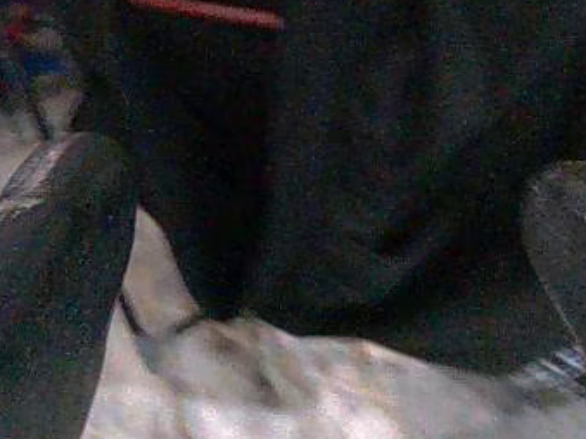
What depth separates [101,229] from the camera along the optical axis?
0.082 m

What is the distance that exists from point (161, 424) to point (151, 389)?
5.6 cm

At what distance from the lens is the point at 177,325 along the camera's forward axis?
1042mm

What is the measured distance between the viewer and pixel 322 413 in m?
0.965

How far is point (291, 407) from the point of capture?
976 millimetres

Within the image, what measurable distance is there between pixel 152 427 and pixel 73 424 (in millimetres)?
938

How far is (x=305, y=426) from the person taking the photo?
95.5 centimetres

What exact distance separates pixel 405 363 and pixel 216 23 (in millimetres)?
710

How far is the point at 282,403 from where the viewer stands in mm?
981

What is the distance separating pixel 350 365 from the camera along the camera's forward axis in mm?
1016

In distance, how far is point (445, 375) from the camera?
3.261 feet

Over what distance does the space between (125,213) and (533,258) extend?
0.191 ft

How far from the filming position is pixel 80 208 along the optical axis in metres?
0.077

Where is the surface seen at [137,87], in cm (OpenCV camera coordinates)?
(-9.7, -8.3, 43.0)

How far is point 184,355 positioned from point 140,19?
2.322 feet

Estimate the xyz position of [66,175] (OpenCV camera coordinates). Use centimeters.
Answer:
(-2.7, -0.5, 8.2)

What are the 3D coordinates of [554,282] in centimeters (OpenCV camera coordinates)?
(3.6, 0.9, 9.8)
